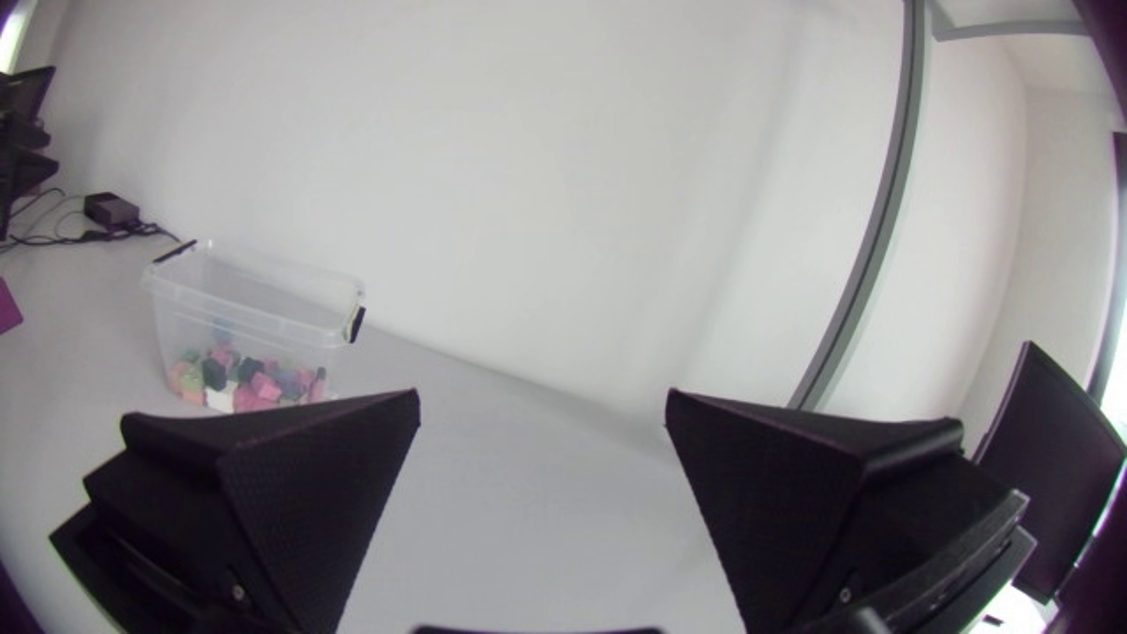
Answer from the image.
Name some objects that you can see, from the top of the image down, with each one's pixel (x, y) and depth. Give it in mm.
- clear plastic storage box: [240, 330]; 337 mm
- colorful foam cube: [213, 370]; 355 mm
- colorful foam cube: [263, 386]; 379 mm
- colorful foam cube: [222, 400]; 374 mm
- colorful foam cube: [243, 400]; 383 mm

